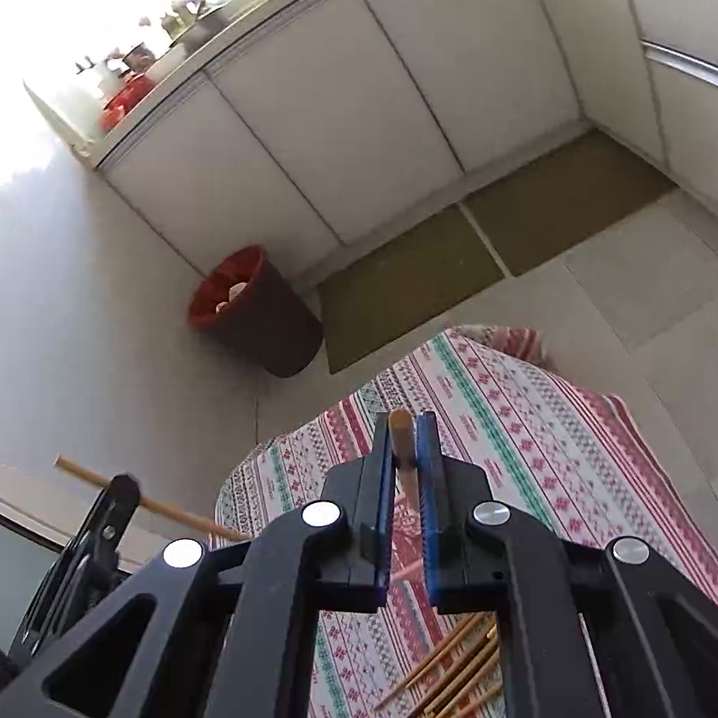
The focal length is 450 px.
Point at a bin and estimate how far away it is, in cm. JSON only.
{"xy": [268, 325], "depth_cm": 106.4}
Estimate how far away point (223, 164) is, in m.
1.023
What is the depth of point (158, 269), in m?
1.036
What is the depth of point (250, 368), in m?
1.240
